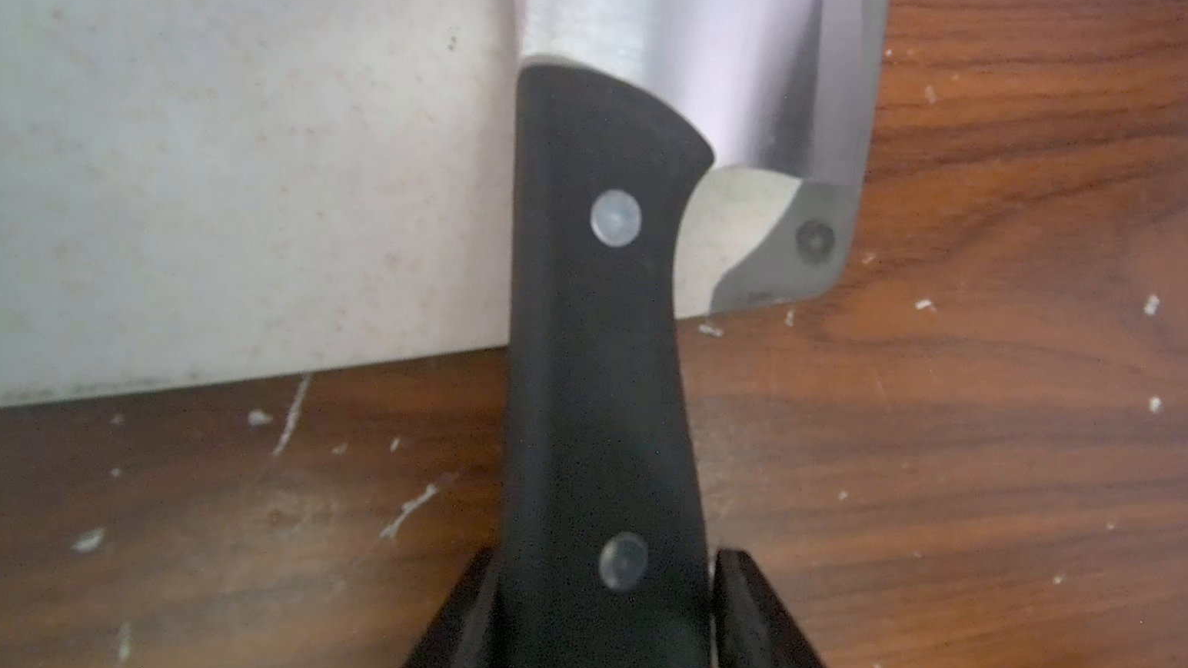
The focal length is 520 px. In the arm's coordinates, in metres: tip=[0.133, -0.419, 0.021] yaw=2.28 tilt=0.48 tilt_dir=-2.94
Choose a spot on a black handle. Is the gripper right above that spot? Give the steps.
Black handle: at (598, 450)
Where the gripper would land: (612, 553)
Offset right in the image ≈ -0.006 m
Offset up in the image ≈ 0.024 m
Image right, in the arm's axes = (cos(yaw), sin(yaw)) = (cos(2.28), sin(2.28)) = (-0.651, 0.759)
Image up, in the arm's axes = (-sin(yaw), cos(yaw)) = (-0.759, -0.651)
Move = offset right * image right + offset up * image up = -0.006 * (-0.651, 0.759) + 0.024 * (-0.759, -0.651) = (-0.014, -0.020) m
Goal = tip + move = (0.133, -0.419) + (-0.014, -0.020) = (0.119, -0.439) m
Length of the move = sqrt((-0.014)^2 + (-0.020)^2) = 0.024 m
Lined up (within 0.02 m)? 0.024 >= 0.02, so no
